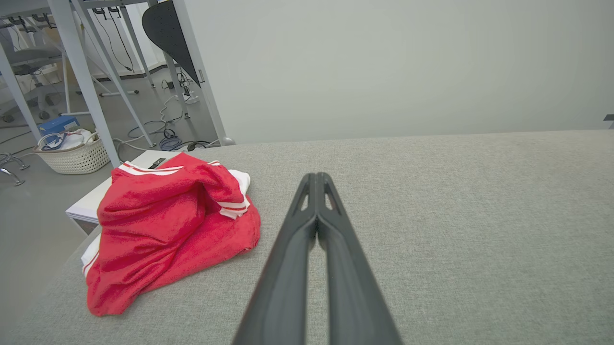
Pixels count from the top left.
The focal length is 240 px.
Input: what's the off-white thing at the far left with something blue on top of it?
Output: a woven-look basket
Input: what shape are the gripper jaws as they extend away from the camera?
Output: long, tapering to a narrow tip
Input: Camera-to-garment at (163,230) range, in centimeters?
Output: 25.2cm
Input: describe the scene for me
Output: A gripper points out over a mostly empty grey speckled surface, with a crumpled red cloth with white stripes lying on the left. A plain pale panel stands behind the surface. Past its left end you can see a grey floor with desk legs, cables, a chair and a basket.
